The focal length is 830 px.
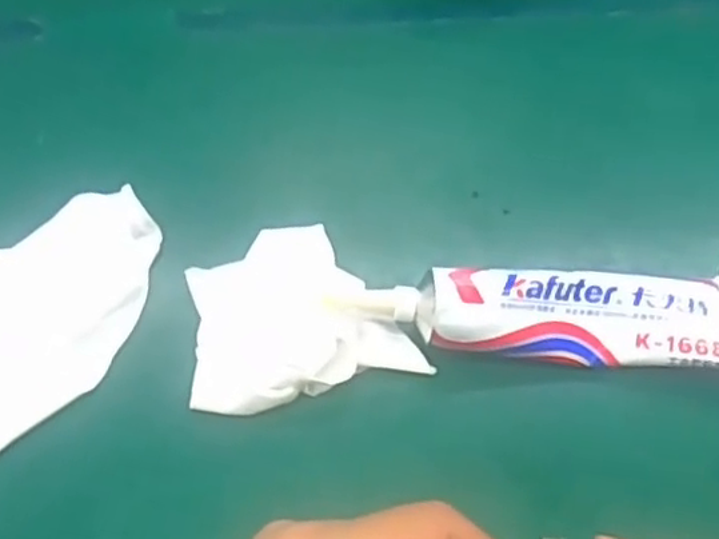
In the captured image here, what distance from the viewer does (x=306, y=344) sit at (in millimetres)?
330

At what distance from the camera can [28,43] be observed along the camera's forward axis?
459mm

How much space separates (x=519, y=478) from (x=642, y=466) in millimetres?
48

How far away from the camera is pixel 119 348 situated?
345 mm

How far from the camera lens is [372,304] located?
335 mm

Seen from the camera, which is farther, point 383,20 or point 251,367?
point 383,20

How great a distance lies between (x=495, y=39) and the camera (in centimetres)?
48.0

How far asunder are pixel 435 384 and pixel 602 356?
68 mm

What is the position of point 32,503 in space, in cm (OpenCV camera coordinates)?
(-12.1, 8.7, 30.3)

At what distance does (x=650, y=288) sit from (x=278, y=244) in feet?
0.52

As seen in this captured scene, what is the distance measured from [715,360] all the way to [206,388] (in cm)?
20.2

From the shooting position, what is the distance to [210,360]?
33.6 cm

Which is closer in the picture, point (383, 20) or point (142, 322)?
point (142, 322)

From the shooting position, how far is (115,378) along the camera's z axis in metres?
0.34

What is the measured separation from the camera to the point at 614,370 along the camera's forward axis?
343 millimetres

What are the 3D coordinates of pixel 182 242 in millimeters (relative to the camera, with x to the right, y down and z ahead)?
(-82, -13, 379)

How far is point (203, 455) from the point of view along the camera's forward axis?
0.32 meters

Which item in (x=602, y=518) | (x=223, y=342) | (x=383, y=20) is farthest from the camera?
(x=383, y=20)

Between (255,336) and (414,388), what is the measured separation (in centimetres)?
6.8

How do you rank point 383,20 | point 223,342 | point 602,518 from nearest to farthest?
point 602,518
point 223,342
point 383,20

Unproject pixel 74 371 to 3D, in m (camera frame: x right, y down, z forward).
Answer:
(-0.117, 0.042, 0.335)

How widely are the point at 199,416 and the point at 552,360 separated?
145mm

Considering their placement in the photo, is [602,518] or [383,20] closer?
[602,518]
